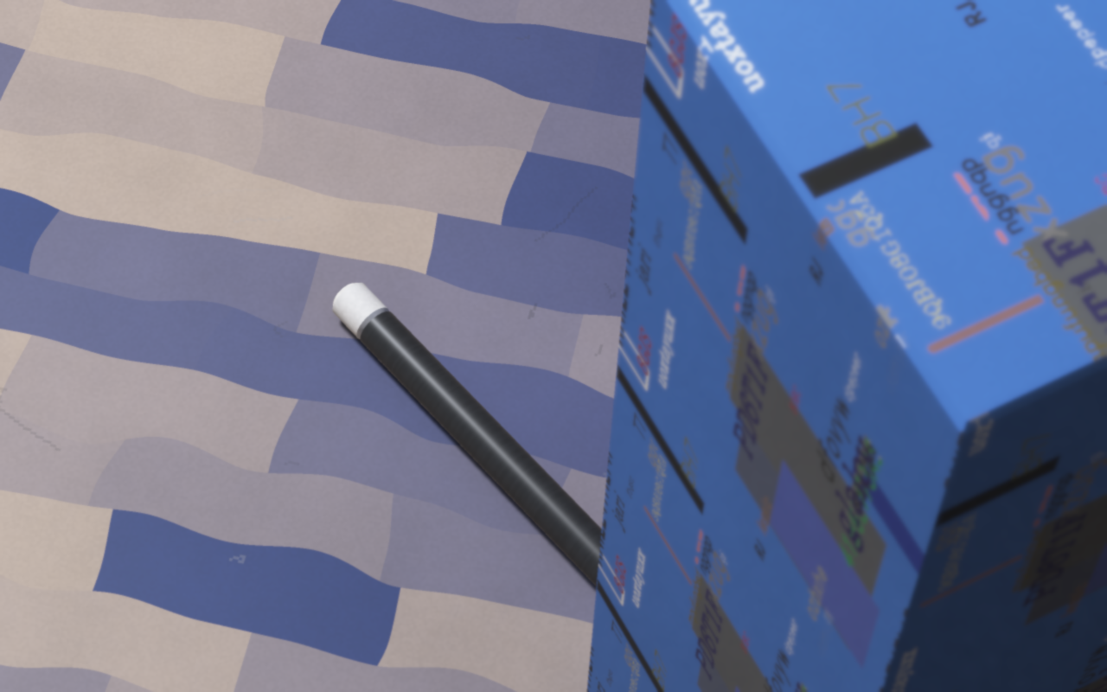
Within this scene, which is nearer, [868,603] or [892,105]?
[892,105]

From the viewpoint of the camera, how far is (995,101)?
28.7cm

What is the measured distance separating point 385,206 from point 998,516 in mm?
251

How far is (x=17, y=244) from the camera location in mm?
520

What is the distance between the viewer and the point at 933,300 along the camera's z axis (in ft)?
0.901

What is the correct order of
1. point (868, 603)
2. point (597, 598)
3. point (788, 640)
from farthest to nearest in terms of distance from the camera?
point (597, 598) → point (788, 640) → point (868, 603)

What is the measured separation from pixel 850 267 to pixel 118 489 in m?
0.244

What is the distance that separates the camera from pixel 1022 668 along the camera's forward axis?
0.340 meters

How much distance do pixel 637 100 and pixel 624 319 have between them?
0.634 ft

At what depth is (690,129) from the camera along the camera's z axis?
302mm

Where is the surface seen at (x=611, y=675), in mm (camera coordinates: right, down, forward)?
(9, 50, 433)

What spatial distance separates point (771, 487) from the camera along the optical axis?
1.070 feet

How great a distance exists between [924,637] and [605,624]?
0.117 meters

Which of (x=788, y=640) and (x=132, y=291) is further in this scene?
(x=132, y=291)

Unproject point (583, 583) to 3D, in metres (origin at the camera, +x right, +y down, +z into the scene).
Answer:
(0.005, 0.041, 0.489)

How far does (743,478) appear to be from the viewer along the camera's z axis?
1.098 ft

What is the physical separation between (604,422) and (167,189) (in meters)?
0.094

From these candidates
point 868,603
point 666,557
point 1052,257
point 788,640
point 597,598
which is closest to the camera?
point 1052,257

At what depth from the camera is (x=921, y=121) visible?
28.5 cm

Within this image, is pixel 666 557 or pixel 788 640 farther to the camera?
pixel 666 557

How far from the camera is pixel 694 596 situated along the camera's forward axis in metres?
0.374

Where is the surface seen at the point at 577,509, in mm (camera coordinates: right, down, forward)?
(4, 28, 488)

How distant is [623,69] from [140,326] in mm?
105
